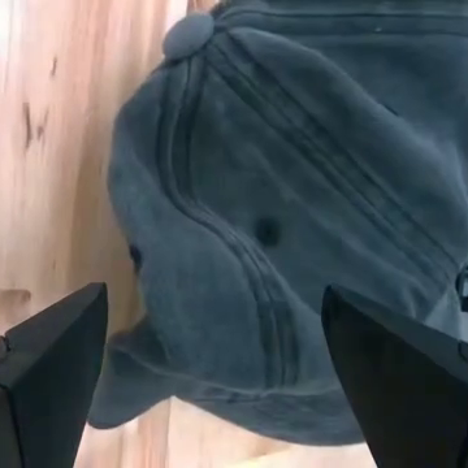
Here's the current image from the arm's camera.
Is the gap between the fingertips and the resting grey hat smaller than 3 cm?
No
